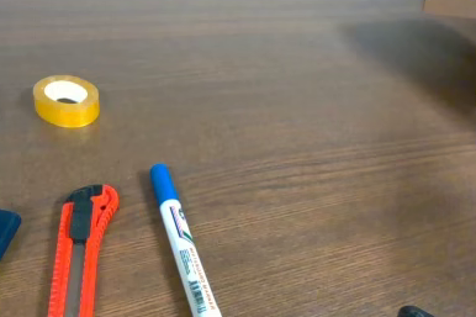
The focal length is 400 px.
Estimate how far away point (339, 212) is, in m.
0.32
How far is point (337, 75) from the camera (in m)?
0.48
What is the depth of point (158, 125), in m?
0.37
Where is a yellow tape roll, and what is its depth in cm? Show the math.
Location: (65, 95)
Edge pixels: (35, 101), (98, 101)
Size in the image = 98 − 35 = 63 px
Real size ≈ 5.3 cm
Distance from the camera = focal length × real size / size in the image = 400 × 5.3 / 63 = 33.7 cm
